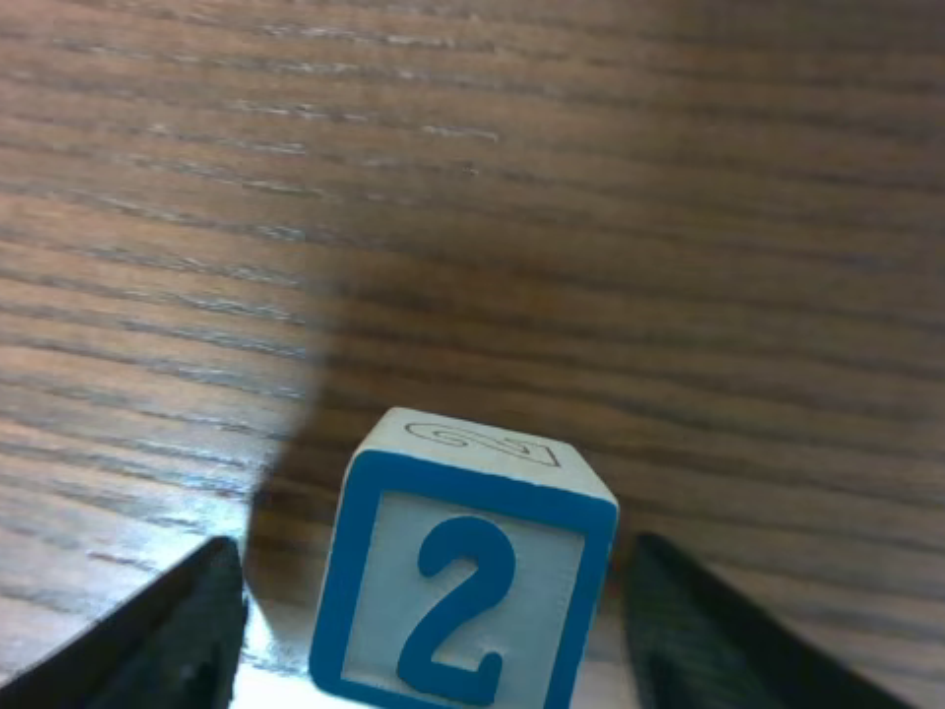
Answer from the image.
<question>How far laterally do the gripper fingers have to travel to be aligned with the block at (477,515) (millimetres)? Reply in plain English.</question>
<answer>6 millimeters right, more or less.</answer>
